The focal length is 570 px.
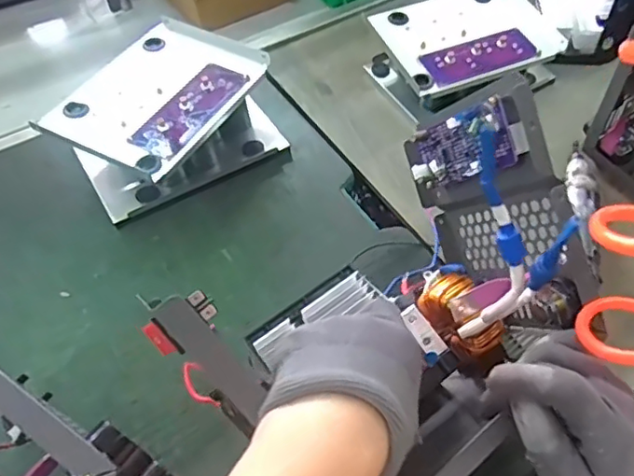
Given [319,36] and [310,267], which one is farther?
[319,36]

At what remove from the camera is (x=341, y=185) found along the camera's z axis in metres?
0.608

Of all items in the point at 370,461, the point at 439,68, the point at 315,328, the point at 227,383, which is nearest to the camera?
the point at 370,461

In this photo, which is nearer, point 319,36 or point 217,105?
point 217,105

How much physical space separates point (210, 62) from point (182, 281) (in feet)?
0.808

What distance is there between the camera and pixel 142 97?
0.612 meters

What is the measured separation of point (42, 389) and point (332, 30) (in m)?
0.535

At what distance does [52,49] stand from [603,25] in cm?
71.6

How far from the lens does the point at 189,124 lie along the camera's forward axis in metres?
0.585

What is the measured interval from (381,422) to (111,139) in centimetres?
42.4

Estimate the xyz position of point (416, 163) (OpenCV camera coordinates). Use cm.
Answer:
(8.4, -6.1, 47.0)

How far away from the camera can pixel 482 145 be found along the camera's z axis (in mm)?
397

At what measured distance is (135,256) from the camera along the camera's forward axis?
0.575 m

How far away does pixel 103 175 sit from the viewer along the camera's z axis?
619 millimetres

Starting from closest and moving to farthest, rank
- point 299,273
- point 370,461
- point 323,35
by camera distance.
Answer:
point 370,461 < point 299,273 < point 323,35

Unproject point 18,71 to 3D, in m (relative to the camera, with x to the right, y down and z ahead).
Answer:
(-0.383, -0.214, 0.800)

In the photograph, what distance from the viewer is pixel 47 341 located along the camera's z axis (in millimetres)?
527

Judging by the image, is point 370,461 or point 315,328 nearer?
point 370,461

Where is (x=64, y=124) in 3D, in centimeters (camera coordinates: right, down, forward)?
(-24.0, -10.8, 58.8)

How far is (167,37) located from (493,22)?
37.8 centimetres

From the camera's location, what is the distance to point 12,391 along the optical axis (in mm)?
340

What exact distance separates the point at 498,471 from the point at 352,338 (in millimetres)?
197

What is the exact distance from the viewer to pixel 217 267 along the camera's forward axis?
0.559m
